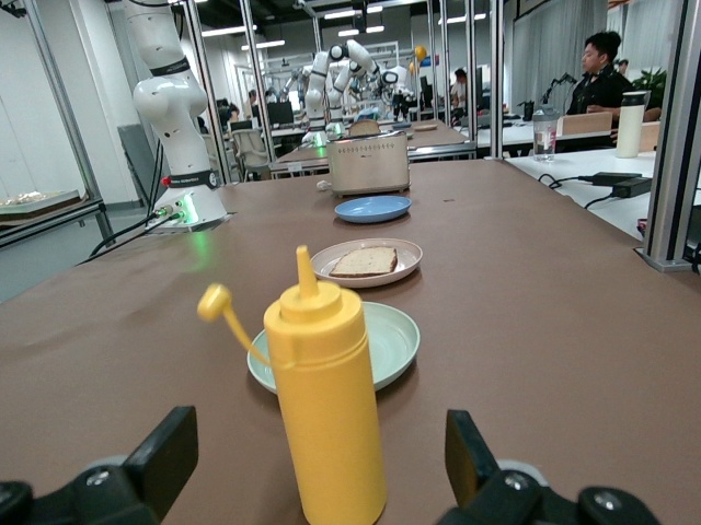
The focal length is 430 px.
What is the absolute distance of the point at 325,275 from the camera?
28.30 inches

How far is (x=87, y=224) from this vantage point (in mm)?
1948

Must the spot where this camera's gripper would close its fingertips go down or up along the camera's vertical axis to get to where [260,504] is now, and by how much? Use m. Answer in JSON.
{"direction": "down", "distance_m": 0.125}

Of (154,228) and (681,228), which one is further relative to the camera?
(154,228)

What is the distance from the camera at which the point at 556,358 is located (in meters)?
0.45

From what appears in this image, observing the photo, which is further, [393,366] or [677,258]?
[677,258]

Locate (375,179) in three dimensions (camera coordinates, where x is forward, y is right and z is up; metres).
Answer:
(1.301, 0.067, 0.260)

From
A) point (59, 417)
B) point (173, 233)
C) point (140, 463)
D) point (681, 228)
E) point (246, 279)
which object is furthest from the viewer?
point (173, 233)

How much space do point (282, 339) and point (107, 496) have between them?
14.0 centimetres

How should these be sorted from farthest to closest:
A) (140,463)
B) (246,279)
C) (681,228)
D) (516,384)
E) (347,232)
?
(347,232), (246,279), (681,228), (516,384), (140,463)

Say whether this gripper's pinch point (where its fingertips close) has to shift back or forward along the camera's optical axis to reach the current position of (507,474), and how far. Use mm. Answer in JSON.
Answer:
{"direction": "back", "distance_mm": 57}

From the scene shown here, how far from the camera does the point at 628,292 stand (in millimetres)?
571

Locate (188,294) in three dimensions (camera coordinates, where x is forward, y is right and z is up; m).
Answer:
(0.737, -0.286, -0.053)

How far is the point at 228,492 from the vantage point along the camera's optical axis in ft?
1.10

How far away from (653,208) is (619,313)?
21.5 centimetres

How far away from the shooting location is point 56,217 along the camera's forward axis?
5.722 feet

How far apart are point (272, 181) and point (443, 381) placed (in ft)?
5.03

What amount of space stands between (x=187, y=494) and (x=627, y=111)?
1.72 meters

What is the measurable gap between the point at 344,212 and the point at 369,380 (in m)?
0.86

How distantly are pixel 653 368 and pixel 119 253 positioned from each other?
1.06 meters

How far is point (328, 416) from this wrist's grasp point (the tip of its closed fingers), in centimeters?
9.2

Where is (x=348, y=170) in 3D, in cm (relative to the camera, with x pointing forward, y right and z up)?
(130.5, -1.3, 29.1)

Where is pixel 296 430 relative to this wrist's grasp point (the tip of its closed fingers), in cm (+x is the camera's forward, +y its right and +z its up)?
(9.9, -2.5, -4.4)

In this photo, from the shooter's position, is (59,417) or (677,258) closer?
(59,417)

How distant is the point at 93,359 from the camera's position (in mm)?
560

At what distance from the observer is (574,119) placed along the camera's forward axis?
2293 millimetres

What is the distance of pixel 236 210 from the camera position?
4.423ft
